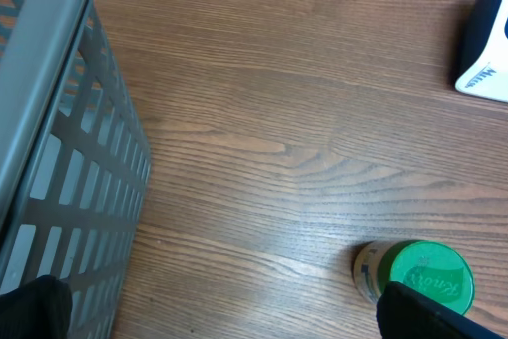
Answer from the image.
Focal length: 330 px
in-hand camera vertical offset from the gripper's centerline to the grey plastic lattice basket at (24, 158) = 4 cm up.
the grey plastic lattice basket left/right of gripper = Left.
